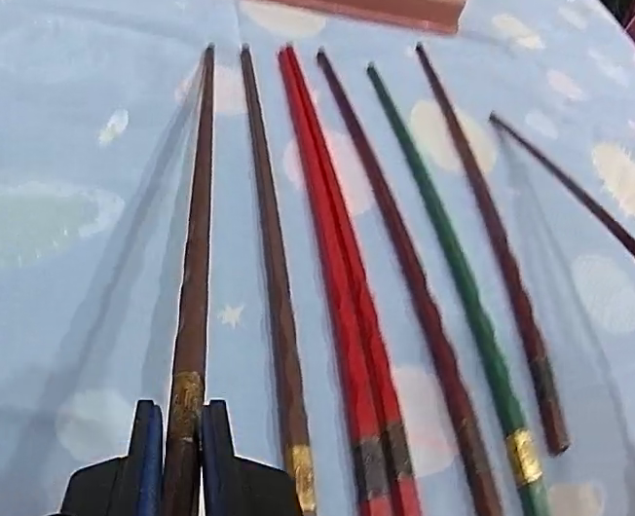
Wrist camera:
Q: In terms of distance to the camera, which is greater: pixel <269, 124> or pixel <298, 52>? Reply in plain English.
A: Pixel <298, 52> is deeper.
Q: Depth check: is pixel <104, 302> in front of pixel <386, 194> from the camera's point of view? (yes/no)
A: Yes.
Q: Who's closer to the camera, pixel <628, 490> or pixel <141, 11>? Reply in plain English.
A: Pixel <628, 490> is the nearer one.
